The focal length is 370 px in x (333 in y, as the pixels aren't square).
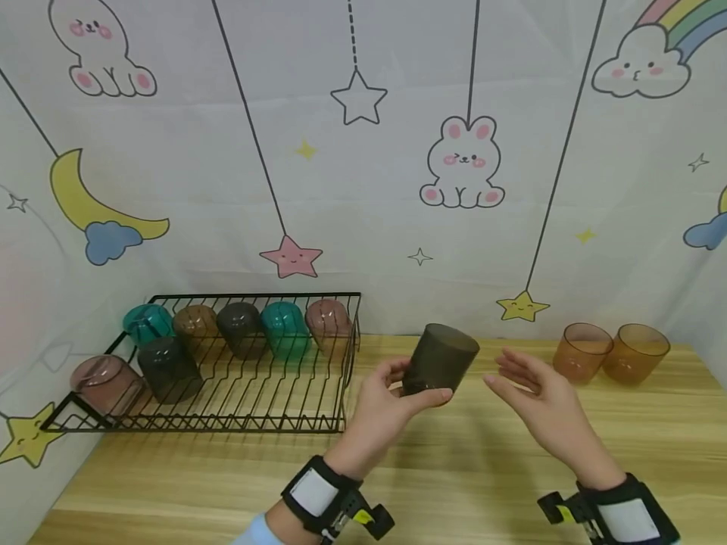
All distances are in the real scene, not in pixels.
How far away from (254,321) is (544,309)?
0.51 metres

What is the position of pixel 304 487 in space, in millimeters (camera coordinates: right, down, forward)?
(-56, 231, 364)

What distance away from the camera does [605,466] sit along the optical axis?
1.109 ft

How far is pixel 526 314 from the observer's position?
65.3 cm

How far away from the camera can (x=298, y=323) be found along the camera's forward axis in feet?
2.30

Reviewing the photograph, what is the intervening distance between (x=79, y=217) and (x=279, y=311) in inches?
13.38

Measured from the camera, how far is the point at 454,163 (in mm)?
491

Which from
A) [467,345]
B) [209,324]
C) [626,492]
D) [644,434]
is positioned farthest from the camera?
[209,324]

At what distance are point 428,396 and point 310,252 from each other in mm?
336

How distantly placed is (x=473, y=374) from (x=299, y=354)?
1.124 feet

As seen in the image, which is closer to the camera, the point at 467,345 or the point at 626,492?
the point at 626,492

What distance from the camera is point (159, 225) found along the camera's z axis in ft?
2.05

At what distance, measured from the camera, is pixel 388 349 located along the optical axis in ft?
2.31

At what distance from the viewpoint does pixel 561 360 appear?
62.4 cm

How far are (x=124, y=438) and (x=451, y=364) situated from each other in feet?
1.73

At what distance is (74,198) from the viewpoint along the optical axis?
0.58m

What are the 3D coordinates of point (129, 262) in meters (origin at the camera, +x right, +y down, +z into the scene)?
(-0.405, -0.020, 0.672)

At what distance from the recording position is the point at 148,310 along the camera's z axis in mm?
695

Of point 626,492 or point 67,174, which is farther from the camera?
point 67,174

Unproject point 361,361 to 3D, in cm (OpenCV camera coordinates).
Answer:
(-0.4, 18.2, 68.0)

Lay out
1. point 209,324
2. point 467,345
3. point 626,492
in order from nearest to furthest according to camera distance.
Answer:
point 626,492, point 467,345, point 209,324

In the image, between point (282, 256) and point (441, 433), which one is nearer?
point (441, 433)

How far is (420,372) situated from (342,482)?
0.17 meters
